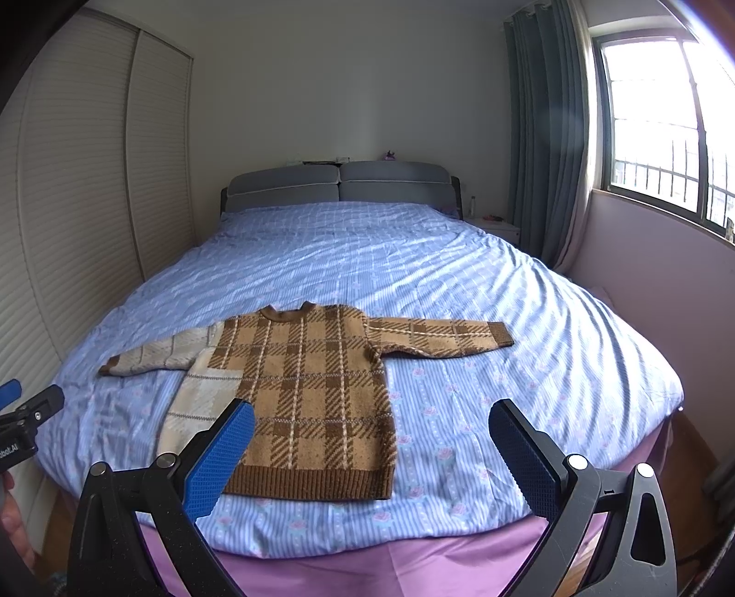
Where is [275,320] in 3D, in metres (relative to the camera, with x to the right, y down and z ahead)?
(-0.214, 0.049, 0.634)

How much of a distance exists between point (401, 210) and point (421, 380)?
1.485 m

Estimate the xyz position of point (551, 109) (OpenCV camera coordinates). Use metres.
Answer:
(1.331, -1.420, 1.412)

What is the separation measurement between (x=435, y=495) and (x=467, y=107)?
2.762 meters

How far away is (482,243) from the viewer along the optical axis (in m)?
1.320

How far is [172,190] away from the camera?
1.826 meters

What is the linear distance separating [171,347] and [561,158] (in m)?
2.282

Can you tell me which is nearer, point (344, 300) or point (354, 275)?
point (344, 300)

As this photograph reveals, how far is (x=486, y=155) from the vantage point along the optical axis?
7.260 feet

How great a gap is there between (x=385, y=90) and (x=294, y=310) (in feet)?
7.480

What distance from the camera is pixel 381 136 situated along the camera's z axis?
2.148 metres

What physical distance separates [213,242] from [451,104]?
7.310 ft

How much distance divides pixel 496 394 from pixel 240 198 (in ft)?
7.117

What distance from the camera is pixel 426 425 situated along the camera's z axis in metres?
0.402

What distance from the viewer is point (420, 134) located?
7.062 feet

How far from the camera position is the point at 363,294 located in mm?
747

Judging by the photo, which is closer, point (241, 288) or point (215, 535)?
point (215, 535)

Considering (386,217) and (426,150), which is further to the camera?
(426,150)

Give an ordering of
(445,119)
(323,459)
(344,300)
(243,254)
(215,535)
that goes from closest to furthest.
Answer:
(215,535)
(323,459)
(344,300)
(243,254)
(445,119)

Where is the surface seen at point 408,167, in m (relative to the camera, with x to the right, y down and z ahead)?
(0.319, -1.043, 2.070)

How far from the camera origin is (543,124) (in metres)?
1.590

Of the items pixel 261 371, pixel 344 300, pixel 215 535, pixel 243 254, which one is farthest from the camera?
pixel 243 254

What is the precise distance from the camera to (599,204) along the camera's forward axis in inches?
50.89
